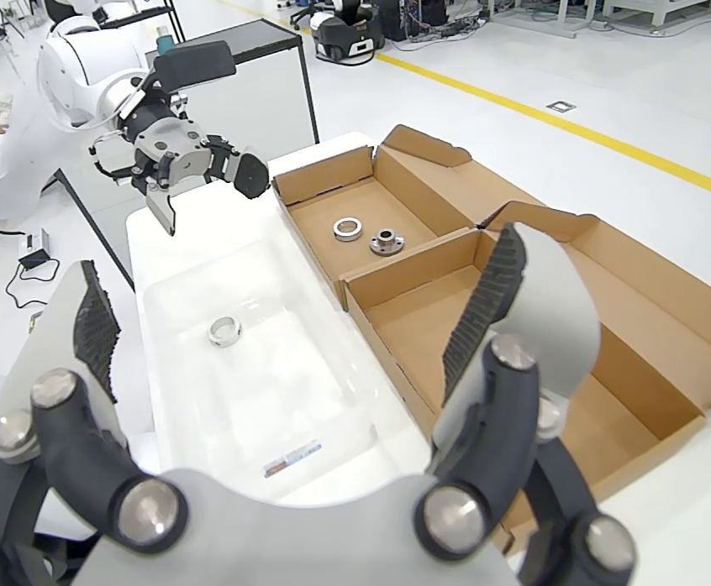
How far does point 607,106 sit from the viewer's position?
7.890ft

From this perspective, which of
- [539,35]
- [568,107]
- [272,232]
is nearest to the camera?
[272,232]

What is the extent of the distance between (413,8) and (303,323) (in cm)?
411.8

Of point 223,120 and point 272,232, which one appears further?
point 223,120

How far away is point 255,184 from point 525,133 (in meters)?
2.329

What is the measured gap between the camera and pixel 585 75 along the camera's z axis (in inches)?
107.28

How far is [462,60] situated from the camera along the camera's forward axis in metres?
3.182

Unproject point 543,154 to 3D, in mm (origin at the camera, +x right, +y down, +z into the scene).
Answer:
(987, -733, 2157)

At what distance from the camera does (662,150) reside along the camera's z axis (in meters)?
2.054

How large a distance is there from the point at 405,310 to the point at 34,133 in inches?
20.85

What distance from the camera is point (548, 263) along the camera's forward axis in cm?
9.3

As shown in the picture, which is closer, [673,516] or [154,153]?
[154,153]

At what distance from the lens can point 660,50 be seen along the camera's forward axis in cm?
282.8

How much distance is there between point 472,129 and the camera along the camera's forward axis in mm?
2423

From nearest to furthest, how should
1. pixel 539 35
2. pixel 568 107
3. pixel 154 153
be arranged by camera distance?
pixel 154 153, pixel 568 107, pixel 539 35

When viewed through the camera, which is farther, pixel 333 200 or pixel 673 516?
pixel 333 200

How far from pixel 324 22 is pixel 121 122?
12.096 feet

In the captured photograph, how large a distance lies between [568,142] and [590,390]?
7.050 ft

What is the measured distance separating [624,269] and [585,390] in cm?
26.4

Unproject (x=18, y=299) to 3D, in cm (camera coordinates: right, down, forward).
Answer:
(-155.1, 4.4, 167.1)

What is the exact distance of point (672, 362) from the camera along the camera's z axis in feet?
1.751

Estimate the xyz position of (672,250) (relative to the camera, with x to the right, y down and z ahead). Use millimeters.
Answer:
(1228, -162, 1638)

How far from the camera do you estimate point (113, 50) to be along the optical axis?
38.5 centimetres
